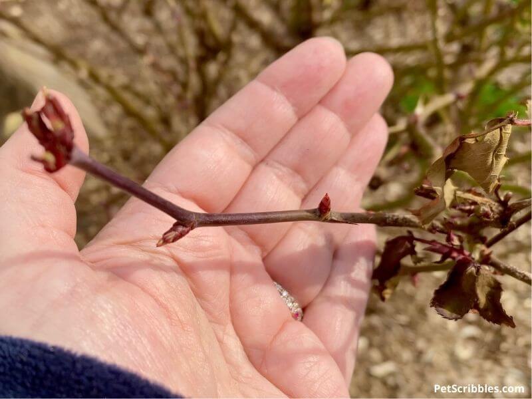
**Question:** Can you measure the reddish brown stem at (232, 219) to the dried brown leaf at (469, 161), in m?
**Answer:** 0.069

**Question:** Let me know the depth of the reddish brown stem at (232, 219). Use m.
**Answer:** 0.201

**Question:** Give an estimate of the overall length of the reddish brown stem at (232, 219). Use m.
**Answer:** 0.095

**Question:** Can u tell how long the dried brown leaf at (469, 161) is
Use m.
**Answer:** 0.037

